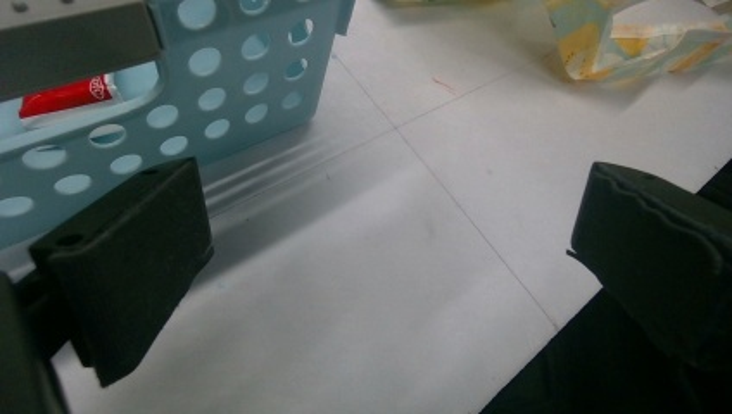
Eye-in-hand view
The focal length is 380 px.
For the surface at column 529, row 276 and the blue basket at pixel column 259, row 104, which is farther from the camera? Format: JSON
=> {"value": "surface at column 529, row 276"}
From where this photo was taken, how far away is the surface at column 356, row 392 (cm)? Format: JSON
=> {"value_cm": 12.1}
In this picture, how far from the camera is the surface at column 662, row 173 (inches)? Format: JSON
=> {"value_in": 7.9}
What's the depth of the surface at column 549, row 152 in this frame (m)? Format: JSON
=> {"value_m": 0.189}
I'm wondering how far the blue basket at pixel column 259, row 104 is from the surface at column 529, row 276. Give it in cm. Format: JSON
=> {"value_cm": 12.5}
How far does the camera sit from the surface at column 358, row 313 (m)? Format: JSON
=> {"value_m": 0.133}
